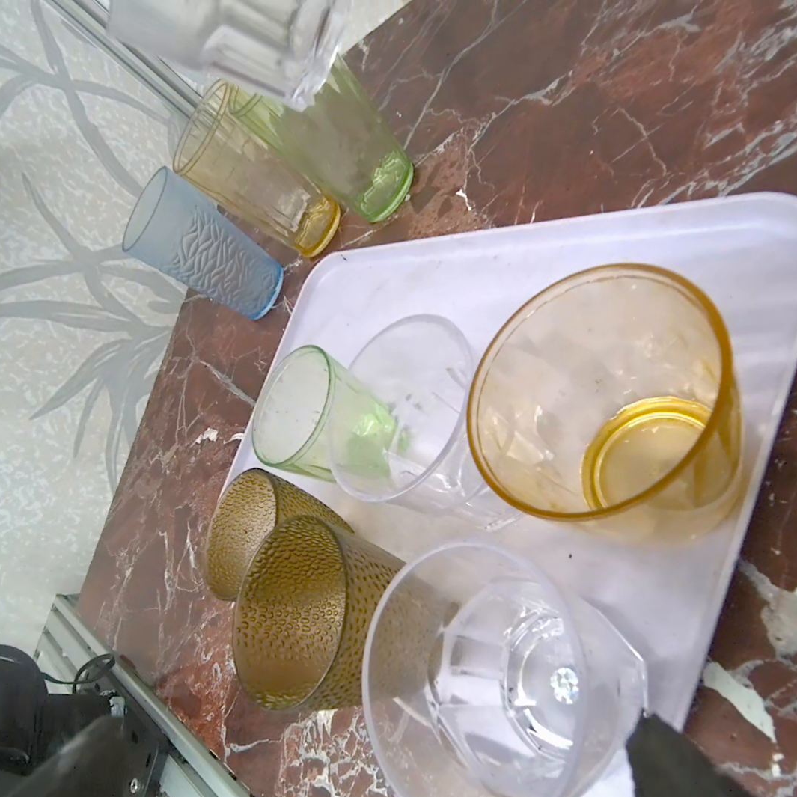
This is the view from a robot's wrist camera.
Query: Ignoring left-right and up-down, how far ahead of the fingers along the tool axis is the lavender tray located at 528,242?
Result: 27.6 cm.
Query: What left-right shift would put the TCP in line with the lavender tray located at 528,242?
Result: Approximately 9.4 cm to the right.
